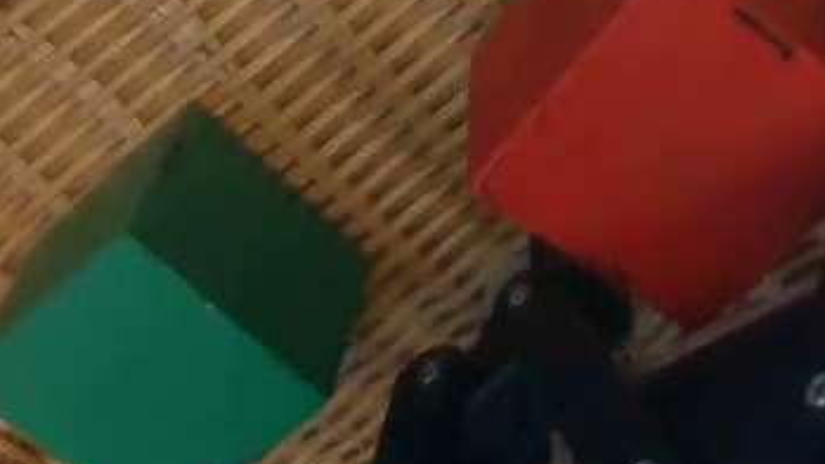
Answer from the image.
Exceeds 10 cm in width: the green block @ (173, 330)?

No.

